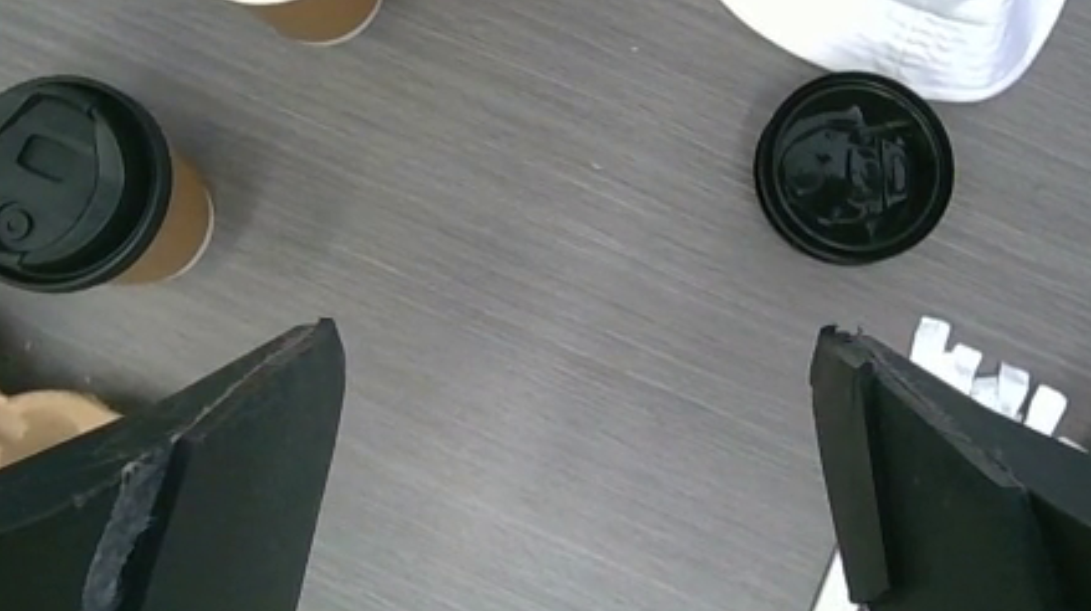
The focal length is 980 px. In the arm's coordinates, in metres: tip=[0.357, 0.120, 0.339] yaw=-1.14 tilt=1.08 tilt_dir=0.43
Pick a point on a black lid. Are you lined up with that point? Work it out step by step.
Black lid: at (856, 155)
Where the gripper would land, going straight down: (585, 411)
Error right in the image ≈ 0.128 m
Error up in the image ≈ 0.121 m
Image right, in the arm's axes = (cos(yaw), sin(yaw)) = (cos(-1.14), sin(-1.14)) = (0.418, -0.909)
Image up, in the arm's axes = (-sin(yaw), cos(yaw)) = (0.909, 0.418)
Move = error right * image right + error up * image up = 0.128 * (0.418, -0.909) + 0.121 * (0.909, 0.418) = (0.163, -0.066) m
Target = tip + move = (0.357, 0.120) + (0.163, -0.066) = (0.520, 0.054) m
Length of the move = sqrt(0.163^2 + (-0.066)^2) = 0.176 m
Lined up (within 0.02 m)? 0.176 >= 0.02, so no
